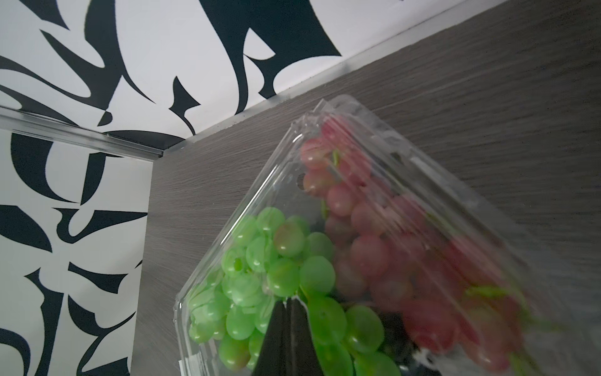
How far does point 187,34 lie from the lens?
0.687 feet

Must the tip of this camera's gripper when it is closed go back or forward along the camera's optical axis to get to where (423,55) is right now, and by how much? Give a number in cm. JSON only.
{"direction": "forward", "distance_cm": 6.6}

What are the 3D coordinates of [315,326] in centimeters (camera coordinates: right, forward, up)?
(0.9, 7.7, -4.7)

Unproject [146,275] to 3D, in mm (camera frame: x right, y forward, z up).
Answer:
(-317, 464, -177)

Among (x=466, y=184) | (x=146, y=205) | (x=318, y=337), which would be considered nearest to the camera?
(x=318, y=337)

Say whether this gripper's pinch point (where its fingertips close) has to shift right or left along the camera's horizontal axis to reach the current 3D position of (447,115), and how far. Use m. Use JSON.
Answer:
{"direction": "right", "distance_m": 0.108}

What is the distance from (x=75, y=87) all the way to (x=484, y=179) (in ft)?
1.586

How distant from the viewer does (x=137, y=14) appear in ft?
0.632

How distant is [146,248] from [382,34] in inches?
22.24

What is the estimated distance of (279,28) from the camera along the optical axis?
196mm

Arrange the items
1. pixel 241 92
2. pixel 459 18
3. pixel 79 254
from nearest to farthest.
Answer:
pixel 459 18
pixel 241 92
pixel 79 254

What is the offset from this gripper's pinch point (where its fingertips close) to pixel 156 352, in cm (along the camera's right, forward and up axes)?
(-24.1, 28.5, -22.4)

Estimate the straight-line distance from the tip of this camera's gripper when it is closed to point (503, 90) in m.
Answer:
0.170

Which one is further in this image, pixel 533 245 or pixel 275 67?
pixel 275 67

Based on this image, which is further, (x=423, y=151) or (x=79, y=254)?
(x=79, y=254)

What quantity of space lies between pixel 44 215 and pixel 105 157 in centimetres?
15.2

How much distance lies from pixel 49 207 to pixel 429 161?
2.158ft

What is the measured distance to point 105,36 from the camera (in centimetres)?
21.8

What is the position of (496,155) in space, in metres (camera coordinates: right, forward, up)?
(0.122, 0.124, 0.019)

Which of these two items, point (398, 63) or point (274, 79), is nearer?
point (398, 63)

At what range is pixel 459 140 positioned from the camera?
13.7 cm

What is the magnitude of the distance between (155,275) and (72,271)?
0.639 feet

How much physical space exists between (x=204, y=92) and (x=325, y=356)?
322mm

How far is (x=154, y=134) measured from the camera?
17.99 inches

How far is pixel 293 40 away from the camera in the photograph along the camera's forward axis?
8.12 inches

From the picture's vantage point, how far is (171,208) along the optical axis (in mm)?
426

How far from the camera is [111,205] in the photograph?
50.6 centimetres
